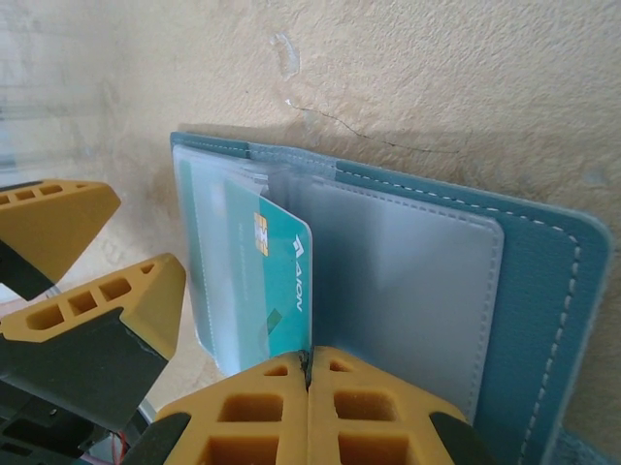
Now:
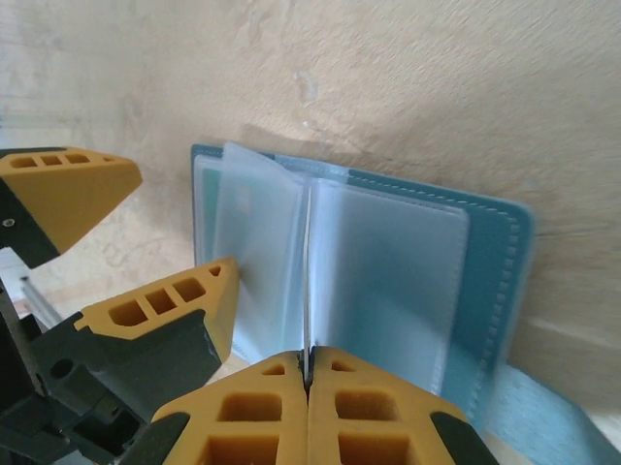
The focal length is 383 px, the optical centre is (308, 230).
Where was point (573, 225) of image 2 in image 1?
out of view
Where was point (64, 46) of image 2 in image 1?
[42, 26]
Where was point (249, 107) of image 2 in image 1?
[225, 84]
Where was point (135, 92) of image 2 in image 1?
[111, 74]
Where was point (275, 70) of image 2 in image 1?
[249, 35]
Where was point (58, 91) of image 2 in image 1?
[44, 78]
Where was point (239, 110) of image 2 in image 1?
[214, 89]
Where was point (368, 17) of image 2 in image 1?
out of view
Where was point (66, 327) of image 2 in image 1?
moved
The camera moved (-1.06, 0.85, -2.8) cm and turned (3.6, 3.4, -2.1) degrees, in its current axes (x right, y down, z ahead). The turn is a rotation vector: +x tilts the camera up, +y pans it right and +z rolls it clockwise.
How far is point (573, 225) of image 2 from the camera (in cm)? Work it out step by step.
In image 1: out of view, so can't triangulate
Estimated depth ≈ 9.2 cm
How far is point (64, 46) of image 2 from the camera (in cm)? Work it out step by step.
In image 1: (42, 26)
Lens distortion: small
Corrected for the turn = (42, 26) rotated by (-3.6, -3.4, 2.1) degrees = (24, 38)
Parallax in x = 24 - 64 = -40 px
Pixels from centre = 24 - 308 = -284 px
Depth = (focal length * move right - pixels from centre * move ahead) / parallax = (383 * (-1.06) - (-284) * (-2.8)) / (-40) = (-405.98 - 795.2) / (-40) = -1201.18 / (-40) = 30.0 cm
